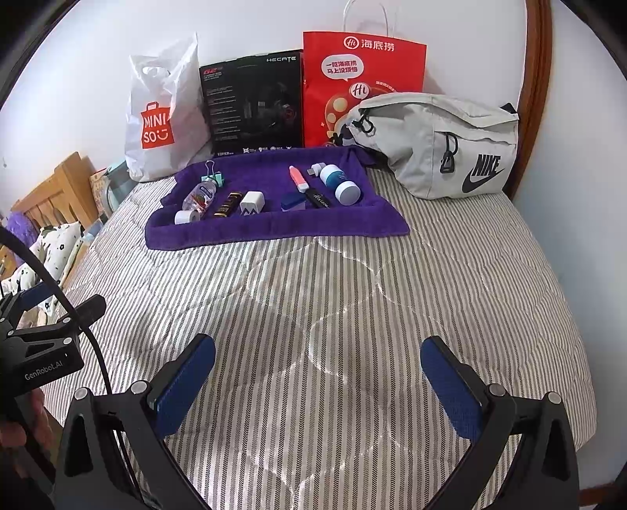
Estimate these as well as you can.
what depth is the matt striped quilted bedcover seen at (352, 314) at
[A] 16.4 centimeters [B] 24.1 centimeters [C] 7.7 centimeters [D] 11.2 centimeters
B

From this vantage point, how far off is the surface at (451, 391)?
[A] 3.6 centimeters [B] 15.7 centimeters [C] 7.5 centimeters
C

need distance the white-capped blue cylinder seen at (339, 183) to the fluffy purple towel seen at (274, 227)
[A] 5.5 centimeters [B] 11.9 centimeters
B

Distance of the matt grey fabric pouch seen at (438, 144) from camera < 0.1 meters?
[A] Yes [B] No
B

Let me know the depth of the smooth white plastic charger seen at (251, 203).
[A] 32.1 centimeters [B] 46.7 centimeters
A

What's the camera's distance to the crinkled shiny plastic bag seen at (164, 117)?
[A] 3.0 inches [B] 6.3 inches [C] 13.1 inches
C

